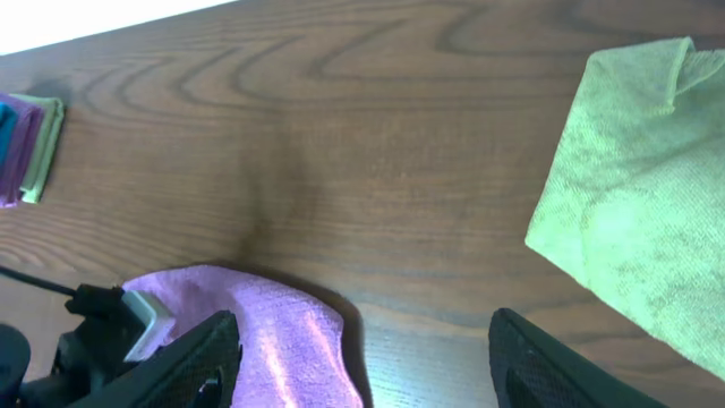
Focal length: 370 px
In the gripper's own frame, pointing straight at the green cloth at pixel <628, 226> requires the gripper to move down.
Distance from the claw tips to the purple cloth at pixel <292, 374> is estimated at 10.7 inches.
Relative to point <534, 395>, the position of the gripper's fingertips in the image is higher.
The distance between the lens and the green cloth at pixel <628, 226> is 8.9 inches.
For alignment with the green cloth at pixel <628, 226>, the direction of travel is right.
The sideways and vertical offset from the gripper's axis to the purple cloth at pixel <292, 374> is 2.4 inches left and 8.2 inches down.
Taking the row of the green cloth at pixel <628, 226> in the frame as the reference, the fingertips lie below it.
